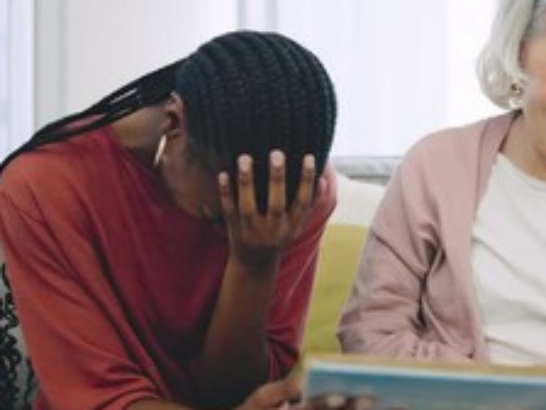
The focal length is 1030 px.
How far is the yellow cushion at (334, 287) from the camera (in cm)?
168.3
